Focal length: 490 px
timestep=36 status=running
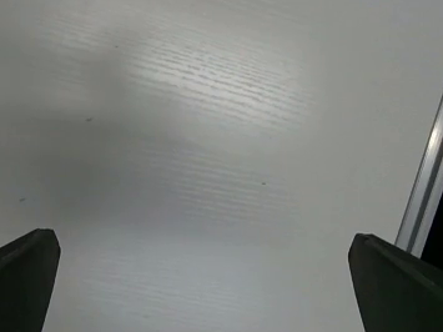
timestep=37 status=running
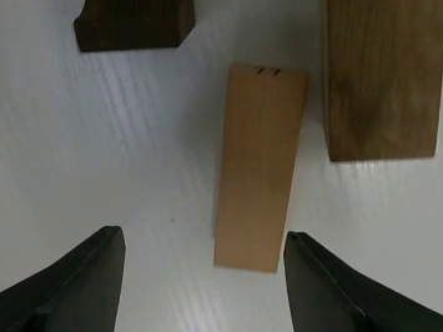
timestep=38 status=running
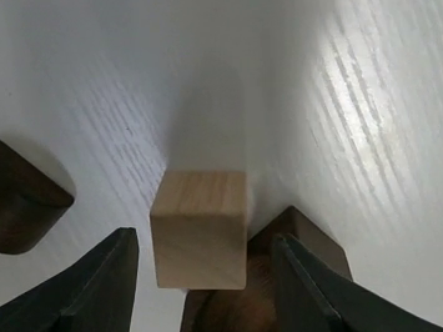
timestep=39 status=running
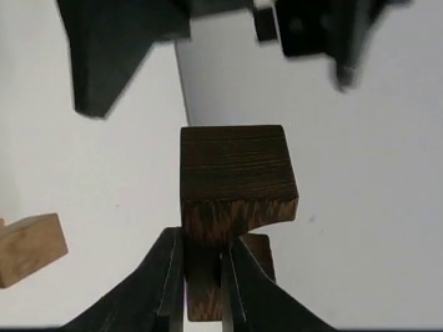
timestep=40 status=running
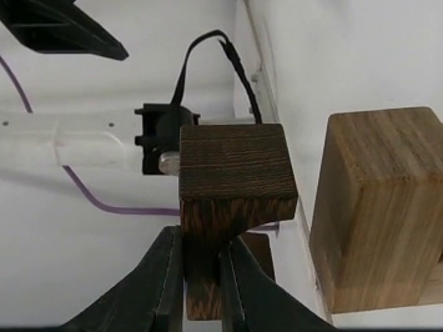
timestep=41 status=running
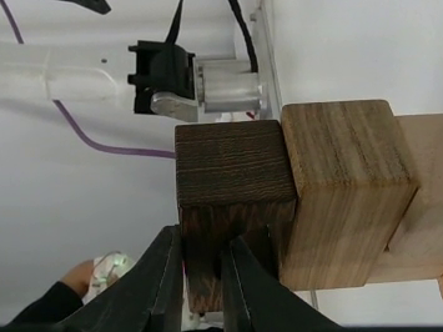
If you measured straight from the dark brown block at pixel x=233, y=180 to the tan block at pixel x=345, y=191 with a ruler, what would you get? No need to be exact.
Roughly 3 cm.
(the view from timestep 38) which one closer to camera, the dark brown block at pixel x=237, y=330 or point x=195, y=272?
Point x=195, y=272, by the look of it.
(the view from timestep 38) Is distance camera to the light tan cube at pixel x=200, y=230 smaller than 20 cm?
Yes.
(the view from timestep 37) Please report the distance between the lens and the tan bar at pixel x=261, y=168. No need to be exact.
Looks like 16 cm.
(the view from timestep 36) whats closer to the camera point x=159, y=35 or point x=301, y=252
Closer: point x=159, y=35
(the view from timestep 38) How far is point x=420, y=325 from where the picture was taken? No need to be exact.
The depth is 8 cm.
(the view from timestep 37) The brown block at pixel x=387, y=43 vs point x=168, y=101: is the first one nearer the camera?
Yes.
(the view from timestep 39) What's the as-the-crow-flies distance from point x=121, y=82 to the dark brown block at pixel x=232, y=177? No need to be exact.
Just about 8 cm.
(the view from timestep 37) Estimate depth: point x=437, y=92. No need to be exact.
It's 13 cm away.
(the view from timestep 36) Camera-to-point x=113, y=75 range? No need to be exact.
31 cm.
